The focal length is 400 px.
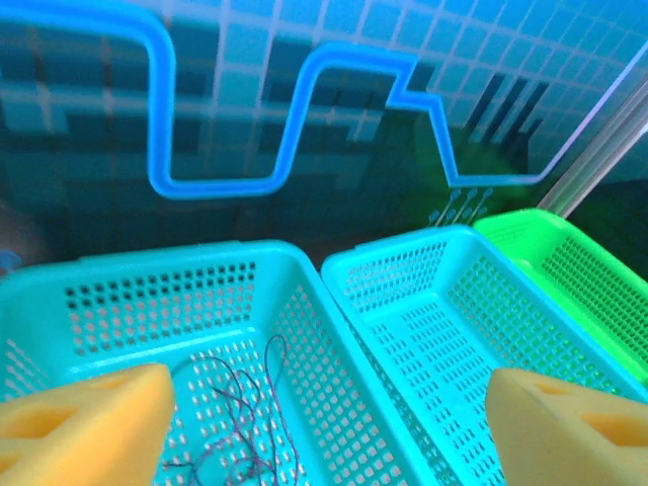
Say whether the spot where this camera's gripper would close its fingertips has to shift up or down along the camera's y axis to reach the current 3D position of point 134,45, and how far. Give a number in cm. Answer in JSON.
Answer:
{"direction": "up", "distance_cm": 16.6}

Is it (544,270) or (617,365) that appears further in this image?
(544,270)

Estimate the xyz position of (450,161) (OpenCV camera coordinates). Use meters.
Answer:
(0.162, -0.104, 0.505)

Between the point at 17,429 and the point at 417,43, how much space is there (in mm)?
386

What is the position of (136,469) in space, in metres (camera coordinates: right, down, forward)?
(-0.038, 0.046, 0.079)

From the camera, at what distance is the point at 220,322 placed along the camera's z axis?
41.7cm

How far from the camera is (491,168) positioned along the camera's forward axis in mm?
559

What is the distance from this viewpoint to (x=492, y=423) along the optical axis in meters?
0.092

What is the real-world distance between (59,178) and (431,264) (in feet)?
1.405

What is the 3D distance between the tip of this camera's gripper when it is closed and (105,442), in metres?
0.047

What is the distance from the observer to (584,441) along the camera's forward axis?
61 millimetres

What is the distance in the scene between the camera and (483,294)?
1.711ft

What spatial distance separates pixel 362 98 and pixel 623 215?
0.523 metres

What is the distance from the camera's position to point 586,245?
645 millimetres

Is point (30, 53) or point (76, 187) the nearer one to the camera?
point (30, 53)

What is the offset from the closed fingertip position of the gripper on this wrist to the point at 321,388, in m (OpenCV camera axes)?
(-0.004, 0.100, 0.268)

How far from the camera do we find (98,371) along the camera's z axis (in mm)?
360

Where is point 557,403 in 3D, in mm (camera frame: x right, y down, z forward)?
(43, 29, 71)

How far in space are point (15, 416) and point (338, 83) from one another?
33.8cm

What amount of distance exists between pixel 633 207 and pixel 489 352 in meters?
0.353

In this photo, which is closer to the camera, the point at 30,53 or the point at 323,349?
the point at 30,53

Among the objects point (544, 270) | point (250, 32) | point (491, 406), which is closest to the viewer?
point (491, 406)

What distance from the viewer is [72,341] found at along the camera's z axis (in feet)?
1.126

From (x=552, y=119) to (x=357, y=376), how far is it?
0.452 meters

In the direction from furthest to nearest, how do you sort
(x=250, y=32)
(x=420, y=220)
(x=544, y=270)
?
(x=544, y=270), (x=420, y=220), (x=250, y=32)

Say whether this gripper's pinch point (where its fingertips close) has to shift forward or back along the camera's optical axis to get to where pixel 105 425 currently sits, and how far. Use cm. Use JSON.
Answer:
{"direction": "back", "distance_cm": 2.4}

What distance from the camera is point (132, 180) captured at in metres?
0.327
